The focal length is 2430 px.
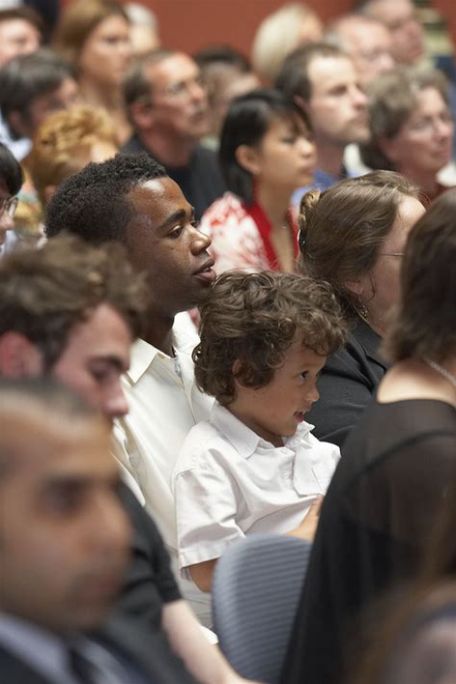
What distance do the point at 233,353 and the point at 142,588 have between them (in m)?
1.38

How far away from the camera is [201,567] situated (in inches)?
167

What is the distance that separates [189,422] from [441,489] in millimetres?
1693

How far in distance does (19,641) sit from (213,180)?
6.98 meters

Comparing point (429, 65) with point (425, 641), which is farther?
point (429, 65)

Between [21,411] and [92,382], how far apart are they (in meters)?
0.74

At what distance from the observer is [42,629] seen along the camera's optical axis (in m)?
2.39

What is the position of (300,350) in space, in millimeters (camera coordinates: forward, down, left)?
(4543, 15, -137)

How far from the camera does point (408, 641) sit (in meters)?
2.16

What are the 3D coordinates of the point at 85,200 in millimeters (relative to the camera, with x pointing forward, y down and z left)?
(4824, -282, 283)

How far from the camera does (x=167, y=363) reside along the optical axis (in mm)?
4773

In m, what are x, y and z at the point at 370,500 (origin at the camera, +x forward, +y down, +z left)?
(3.19, 0.21, -0.19)

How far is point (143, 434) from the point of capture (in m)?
4.58

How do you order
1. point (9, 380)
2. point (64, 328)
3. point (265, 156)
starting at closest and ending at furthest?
point (9, 380) < point (64, 328) < point (265, 156)

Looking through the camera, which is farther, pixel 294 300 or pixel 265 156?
pixel 265 156

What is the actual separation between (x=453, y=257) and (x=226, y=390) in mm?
1310

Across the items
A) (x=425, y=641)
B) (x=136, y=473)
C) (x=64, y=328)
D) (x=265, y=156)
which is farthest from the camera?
(x=265, y=156)

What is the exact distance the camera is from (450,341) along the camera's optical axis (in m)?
3.34

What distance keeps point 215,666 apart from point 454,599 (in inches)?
41.6

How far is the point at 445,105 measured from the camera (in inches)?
359

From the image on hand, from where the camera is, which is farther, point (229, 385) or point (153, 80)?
point (153, 80)

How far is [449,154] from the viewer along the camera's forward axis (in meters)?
9.09

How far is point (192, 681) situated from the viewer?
293cm
